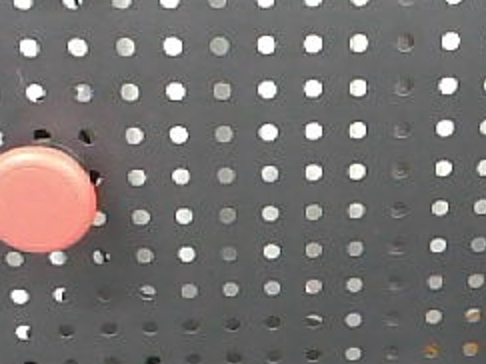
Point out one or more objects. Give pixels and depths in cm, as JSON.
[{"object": "black perforated pegboard panel", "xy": [349, 83], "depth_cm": 34.2}]
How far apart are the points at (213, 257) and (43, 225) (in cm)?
6.6
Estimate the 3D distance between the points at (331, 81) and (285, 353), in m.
0.112
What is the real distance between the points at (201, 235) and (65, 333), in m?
0.067
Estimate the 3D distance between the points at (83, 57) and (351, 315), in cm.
13.9
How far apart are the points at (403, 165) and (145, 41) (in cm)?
10.1
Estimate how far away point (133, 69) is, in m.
0.335
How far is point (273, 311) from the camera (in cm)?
38.2
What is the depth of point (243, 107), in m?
0.344
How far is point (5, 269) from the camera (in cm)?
36.4
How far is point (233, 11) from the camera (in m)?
0.329
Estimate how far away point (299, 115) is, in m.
0.346
